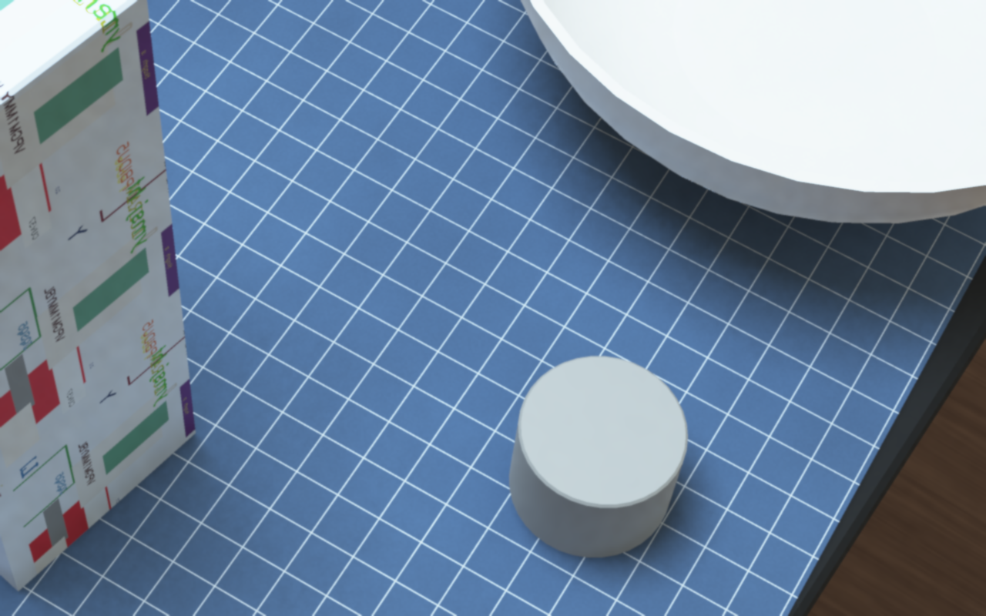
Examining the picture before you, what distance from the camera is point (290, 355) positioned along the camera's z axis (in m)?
0.55

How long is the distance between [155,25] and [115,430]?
0.15m

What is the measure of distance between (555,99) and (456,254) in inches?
2.36

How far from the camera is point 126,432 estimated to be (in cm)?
50.2

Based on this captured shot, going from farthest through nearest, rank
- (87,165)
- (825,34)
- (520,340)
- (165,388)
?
(825,34), (520,340), (165,388), (87,165)

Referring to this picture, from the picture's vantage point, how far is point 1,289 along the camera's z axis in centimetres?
41.1

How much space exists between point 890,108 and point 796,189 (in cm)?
9.9

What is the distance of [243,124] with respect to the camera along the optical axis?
1.923 feet

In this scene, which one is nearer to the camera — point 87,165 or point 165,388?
point 87,165

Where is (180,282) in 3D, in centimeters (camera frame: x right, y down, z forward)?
(-8.3, -0.7, 55.9)

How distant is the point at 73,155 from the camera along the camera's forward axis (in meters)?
0.40

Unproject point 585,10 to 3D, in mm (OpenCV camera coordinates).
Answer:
(26, -84, 593)

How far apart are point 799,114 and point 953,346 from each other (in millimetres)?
81

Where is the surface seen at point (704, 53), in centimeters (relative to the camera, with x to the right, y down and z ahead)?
(6.1, -7.3, 60.5)

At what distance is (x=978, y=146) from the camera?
58.4 cm

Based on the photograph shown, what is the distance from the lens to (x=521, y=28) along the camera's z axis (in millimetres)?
610

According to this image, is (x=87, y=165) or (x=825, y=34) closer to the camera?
(x=87, y=165)

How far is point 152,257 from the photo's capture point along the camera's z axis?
0.45 m

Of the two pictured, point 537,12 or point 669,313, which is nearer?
point 537,12

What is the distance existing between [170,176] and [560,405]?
13.6 centimetres

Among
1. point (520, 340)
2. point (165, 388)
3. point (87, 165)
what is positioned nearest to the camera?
point (87, 165)

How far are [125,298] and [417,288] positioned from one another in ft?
0.40

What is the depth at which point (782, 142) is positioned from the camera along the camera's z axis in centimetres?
59.1
